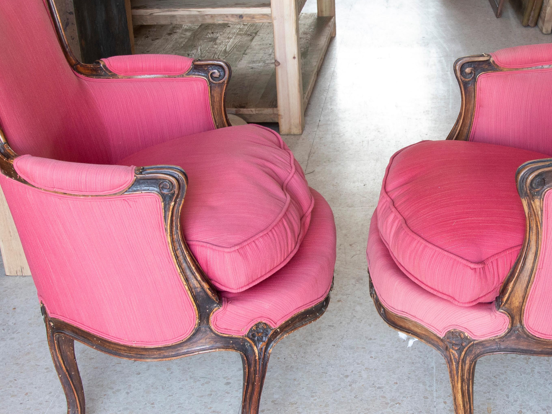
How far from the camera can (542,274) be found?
136 centimetres

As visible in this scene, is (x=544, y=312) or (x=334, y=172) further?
(x=334, y=172)

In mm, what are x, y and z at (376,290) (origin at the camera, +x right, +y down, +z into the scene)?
(210, 173, 1618)

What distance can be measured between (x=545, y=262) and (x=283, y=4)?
1771 mm

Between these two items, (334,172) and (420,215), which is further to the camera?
(334,172)

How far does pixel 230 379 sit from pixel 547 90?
39.6 inches

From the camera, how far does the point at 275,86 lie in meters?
3.37

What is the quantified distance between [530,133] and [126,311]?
3.32 feet

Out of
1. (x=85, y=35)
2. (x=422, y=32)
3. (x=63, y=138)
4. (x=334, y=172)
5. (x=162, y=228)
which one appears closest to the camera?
(x=162, y=228)

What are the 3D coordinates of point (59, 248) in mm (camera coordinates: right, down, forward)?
(-404, 77, 1494)

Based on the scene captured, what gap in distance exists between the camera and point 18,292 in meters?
2.24

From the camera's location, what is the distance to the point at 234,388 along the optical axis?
183 cm

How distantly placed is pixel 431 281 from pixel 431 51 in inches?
102

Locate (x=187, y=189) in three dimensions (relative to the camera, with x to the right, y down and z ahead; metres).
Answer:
(-0.18, -0.04, 1.58)

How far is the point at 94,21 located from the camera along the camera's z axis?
2.40 m

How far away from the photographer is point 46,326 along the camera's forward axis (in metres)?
1.65

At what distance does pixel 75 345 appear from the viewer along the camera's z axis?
6.27 feet

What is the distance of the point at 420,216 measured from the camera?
1.52 meters

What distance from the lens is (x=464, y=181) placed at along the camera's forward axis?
159 cm

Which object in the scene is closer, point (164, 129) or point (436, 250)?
point (436, 250)

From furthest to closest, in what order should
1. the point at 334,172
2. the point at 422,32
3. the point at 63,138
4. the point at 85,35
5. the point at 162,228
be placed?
the point at 422,32 > the point at 334,172 > the point at 85,35 > the point at 63,138 > the point at 162,228

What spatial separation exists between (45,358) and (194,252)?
718 millimetres

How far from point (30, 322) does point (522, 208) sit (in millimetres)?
1319
